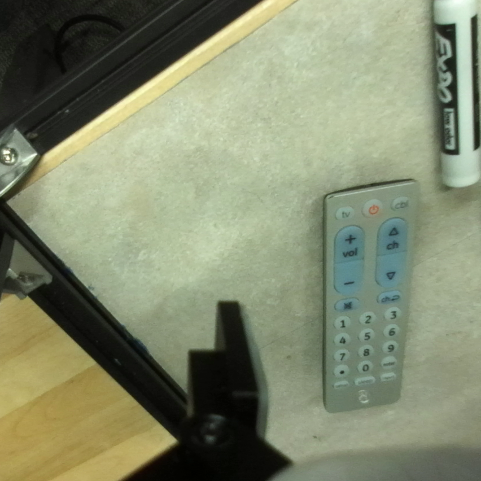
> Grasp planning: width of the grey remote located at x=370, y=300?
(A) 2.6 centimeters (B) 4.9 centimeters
(B) 4.9 centimeters
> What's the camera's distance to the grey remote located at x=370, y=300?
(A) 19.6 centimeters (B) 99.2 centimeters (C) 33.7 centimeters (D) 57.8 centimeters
(C) 33.7 centimeters
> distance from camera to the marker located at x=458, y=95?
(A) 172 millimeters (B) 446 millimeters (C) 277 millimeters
(C) 277 millimeters
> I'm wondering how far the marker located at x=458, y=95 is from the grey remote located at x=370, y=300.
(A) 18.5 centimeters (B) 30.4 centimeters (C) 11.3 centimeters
(C) 11.3 centimeters
